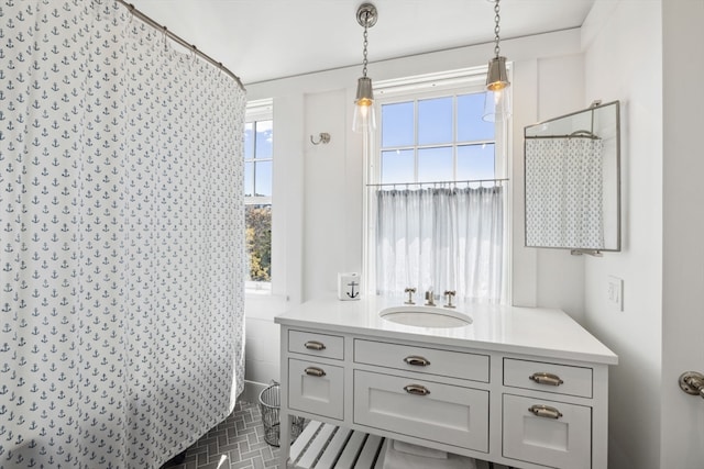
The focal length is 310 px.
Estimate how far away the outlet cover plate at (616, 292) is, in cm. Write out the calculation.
Edge pixels: (617, 277), (617, 310)
Actual size: about 14.0 cm
Size in the image = 310 - 277 = 33 px
Distance from the camera = focal length * actual size / size in the image = 310 * 14.0 / 33 = 131.5 cm
